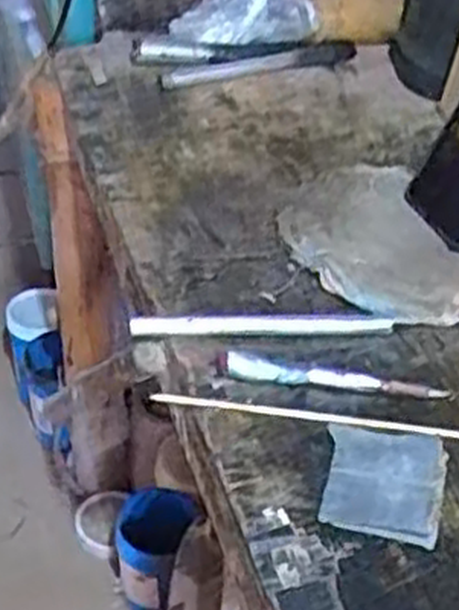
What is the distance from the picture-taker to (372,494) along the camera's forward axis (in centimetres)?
49.0

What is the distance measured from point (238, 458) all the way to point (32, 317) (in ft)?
2.418

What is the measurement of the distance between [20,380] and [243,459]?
2.422 ft

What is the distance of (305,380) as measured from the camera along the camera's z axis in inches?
21.77

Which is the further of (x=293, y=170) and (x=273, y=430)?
(x=293, y=170)

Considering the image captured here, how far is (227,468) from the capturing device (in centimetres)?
50.1

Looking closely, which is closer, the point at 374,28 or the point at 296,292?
the point at 296,292

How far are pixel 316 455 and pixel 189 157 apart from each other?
1.010 ft

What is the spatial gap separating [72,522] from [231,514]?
0.651 metres

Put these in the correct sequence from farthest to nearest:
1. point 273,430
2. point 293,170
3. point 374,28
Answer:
1. point 374,28
2. point 293,170
3. point 273,430

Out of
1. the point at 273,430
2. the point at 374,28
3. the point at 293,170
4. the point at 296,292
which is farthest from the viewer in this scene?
the point at 374,28

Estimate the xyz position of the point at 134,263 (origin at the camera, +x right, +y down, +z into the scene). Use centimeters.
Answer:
(-6.4, -2.7, 64.1)

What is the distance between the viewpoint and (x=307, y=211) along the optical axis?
2.250 ft

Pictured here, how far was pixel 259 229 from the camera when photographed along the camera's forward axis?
671 millimetres

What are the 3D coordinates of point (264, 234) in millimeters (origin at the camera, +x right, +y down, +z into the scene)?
(24, -48, 666)

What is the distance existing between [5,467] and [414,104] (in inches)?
25.86

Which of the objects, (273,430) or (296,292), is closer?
(273,430)

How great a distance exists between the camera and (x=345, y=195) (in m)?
0.696

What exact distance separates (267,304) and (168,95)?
26.3 centimetres

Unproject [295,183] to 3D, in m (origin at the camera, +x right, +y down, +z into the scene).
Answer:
(0.048, -0.089, 0.723)

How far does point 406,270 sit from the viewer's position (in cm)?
63.5

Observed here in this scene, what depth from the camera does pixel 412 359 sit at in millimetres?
590

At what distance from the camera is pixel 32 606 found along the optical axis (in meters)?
1.014
